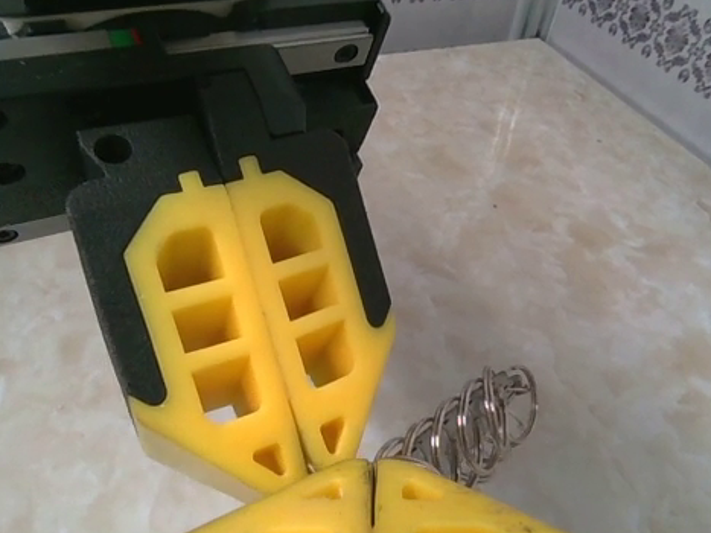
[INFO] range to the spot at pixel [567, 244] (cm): 49.3
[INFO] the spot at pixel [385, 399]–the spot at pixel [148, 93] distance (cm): 29.1
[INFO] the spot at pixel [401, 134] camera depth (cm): 59.3
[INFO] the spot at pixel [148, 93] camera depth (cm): 11.1
